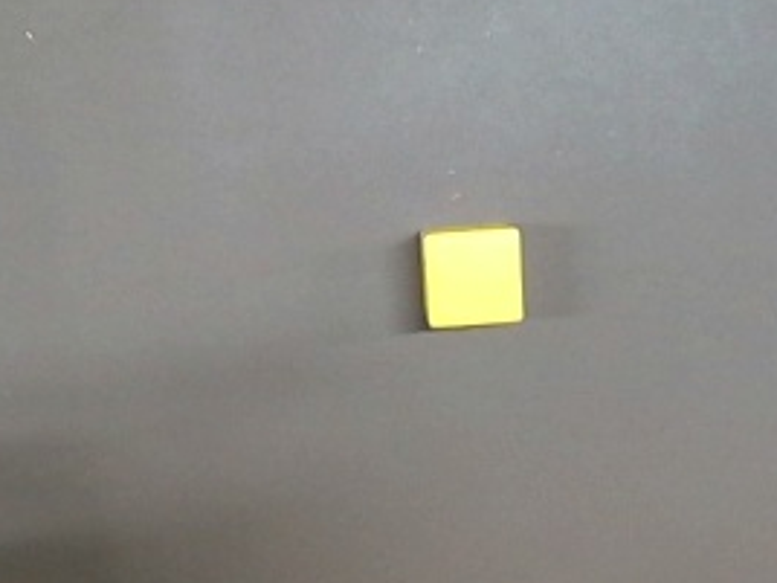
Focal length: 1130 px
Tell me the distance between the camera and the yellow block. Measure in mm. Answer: approximately 598 millimeters
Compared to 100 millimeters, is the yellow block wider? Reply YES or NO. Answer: NO
